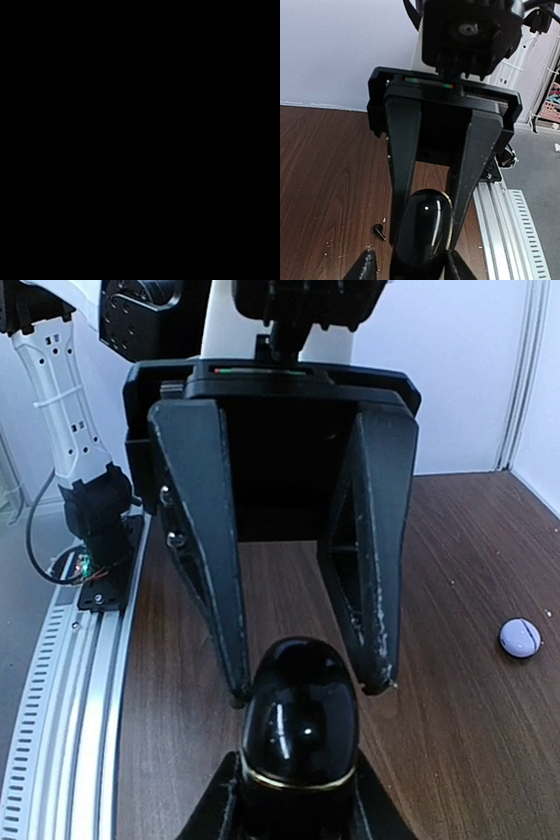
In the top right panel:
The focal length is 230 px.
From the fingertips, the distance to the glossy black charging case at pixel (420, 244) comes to 0.5 inches.
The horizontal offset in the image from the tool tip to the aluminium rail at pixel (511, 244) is 7.7 inches right.
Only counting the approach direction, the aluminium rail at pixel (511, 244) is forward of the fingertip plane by 8.0 inches.
